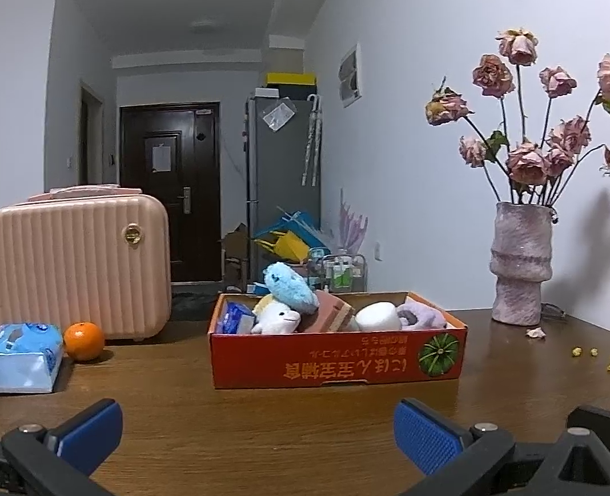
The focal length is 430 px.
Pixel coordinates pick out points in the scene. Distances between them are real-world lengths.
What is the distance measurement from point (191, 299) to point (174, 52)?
152.24 inches

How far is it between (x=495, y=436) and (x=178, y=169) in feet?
16.455

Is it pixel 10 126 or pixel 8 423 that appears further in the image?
pixel 10 126

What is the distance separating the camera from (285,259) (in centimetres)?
298.4

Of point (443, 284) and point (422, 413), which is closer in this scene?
point (422, 413)

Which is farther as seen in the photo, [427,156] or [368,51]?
[368,51]

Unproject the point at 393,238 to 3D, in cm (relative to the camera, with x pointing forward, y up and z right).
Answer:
(200.5, 5.2, 41.9)

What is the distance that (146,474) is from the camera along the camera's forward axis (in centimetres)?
30.8

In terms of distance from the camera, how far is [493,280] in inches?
48.50

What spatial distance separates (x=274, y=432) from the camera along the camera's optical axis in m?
0.395

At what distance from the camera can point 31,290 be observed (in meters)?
0.580

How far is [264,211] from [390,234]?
1434 millimetres

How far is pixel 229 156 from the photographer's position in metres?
4.881

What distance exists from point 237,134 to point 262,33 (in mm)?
1299

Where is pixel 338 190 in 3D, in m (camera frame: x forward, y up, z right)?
(2.892, 0.391, 0.229)

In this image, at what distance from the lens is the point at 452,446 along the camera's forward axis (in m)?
0.100

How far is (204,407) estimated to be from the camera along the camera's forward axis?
0.442m
